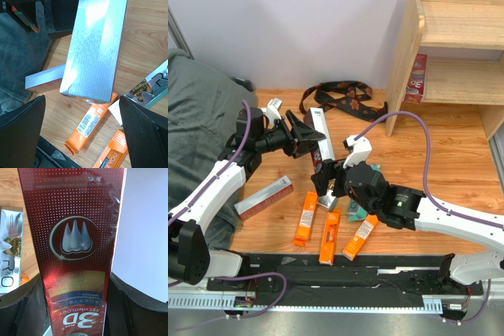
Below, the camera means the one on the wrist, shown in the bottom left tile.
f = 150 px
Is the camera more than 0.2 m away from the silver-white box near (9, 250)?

yes

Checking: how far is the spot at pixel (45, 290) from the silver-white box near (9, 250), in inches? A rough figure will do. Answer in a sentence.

The real-world distance between the spot at pixel (45, 290) and the silver-white box near (9, 250) is approximately 10 in.

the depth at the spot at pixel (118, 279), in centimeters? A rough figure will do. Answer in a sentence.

The camera sees the spot at pixel (118, 279) at a depth of 11 cm.

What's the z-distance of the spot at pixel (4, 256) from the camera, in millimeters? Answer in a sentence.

From the viewpoint of this photo, the spot at pixel (4, 256) is 327 mm away.

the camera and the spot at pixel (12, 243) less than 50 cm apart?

yes

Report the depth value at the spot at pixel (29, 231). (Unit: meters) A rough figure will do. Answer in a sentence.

Seen from the camera, the spot at pixel (29, 231) lies at a depth of 0.45 m.

